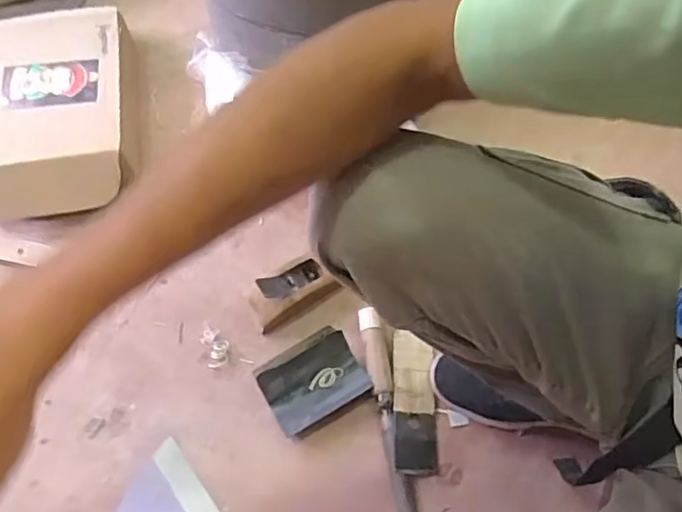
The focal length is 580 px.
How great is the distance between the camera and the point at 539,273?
1.141 ft

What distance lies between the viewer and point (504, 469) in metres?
0.654

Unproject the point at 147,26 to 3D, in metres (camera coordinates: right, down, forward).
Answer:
(-0.330, -0.394, 1.023)

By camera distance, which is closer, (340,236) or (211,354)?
(340,236)

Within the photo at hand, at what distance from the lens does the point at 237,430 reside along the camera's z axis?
679mm

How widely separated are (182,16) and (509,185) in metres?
0.866

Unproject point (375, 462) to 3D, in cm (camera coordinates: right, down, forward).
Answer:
(3.9, 23.5, 65.9)

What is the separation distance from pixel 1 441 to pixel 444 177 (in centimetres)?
25.2

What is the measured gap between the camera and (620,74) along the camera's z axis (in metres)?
0.248

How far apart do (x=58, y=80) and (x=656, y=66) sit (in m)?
0.804

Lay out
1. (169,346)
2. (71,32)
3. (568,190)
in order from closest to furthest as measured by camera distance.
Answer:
(568,190) → (169,346) → (71,32)

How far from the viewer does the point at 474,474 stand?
2.147ft

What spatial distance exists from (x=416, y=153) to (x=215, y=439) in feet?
1.527

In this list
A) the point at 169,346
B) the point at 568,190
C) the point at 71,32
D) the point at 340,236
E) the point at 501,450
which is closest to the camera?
the point at 340,236

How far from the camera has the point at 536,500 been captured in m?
0.632

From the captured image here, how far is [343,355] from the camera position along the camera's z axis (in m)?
0.721

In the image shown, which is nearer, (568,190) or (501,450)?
(568,190)

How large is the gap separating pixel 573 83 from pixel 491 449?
1.684ft

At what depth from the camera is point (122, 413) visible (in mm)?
707

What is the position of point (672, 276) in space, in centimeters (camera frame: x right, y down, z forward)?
(22.1, 1.4, 37.1)

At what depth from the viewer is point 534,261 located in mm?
345

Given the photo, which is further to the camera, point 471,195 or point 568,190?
point 568,190

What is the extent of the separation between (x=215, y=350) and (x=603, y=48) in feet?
1.921
